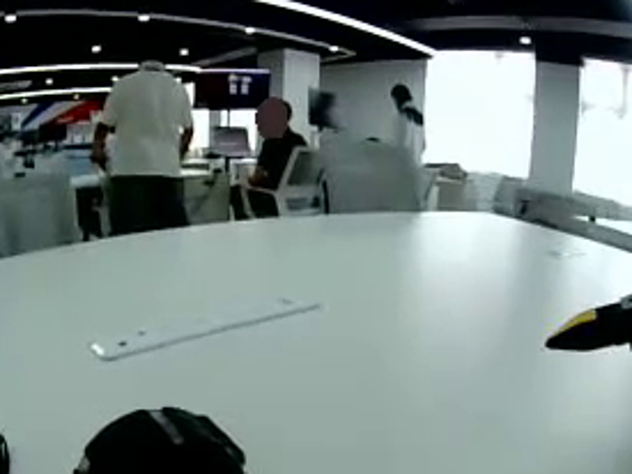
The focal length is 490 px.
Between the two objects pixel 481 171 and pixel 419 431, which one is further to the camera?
pixel 481 171

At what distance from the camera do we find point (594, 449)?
13.01 inches

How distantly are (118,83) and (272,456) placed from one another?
115.01 inches

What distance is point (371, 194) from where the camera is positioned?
1.76 m

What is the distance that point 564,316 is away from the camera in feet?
2.23

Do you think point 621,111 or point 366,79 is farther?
point 366,79

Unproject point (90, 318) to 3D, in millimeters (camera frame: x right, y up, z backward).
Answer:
(-273, -88, -541)

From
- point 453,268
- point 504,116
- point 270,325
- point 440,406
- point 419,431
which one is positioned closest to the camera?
point 419,431

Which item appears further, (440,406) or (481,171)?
(481,171)

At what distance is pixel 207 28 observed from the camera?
635.9 centimetres

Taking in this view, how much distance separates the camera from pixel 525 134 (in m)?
5.57

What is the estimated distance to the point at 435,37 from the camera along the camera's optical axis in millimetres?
6399

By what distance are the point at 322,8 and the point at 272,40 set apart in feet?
5.55

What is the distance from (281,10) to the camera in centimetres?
589.7

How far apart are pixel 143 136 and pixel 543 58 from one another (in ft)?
16.05

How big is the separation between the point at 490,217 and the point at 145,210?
1.98 metres

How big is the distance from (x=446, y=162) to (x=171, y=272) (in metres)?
6.04

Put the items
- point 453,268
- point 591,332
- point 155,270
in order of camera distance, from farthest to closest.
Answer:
point 453,268 > point 155,270 > point 591,332

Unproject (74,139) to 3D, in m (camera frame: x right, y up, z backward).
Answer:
(-2.943, 1.380, -5.539)

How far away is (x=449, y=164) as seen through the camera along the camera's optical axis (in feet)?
19.24

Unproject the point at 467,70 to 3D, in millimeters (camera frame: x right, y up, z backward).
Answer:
(2030, 2372, -6204)

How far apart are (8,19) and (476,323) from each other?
5.83 metres

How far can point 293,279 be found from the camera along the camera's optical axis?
0.74m
